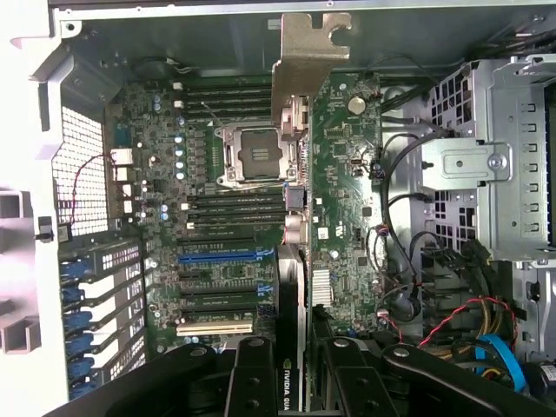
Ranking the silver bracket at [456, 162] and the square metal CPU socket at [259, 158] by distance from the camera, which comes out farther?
The square metal CPU socket
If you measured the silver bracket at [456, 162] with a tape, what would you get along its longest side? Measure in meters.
0.085 m
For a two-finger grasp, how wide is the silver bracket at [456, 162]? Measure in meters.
0.048 m
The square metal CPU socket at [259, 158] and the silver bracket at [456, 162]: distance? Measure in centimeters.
20.4 cm
